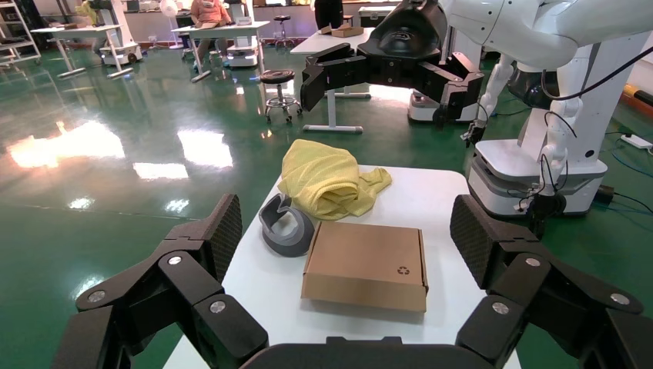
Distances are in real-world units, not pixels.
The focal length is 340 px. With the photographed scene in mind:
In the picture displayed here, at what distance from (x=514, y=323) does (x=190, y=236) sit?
0.343 feet

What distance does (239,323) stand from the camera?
0.081 metres

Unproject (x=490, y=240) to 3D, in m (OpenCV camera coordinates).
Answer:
(0.060, 0.019, 0.123)

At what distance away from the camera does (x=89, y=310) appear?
0.087m

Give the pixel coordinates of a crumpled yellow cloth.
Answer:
(328, 180)

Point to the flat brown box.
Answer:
(365, 261)

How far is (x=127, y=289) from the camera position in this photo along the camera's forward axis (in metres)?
0.095

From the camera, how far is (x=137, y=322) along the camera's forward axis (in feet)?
0.321

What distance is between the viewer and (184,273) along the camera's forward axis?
100 millimetres

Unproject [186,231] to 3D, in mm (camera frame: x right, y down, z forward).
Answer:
(-53, 16, 125)

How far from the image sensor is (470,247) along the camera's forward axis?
0.457 feet

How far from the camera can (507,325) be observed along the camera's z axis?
0.079 metres

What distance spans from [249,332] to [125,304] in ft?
0.135

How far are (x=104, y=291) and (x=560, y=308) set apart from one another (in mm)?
132

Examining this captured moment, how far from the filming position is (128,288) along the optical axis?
0.313 feet
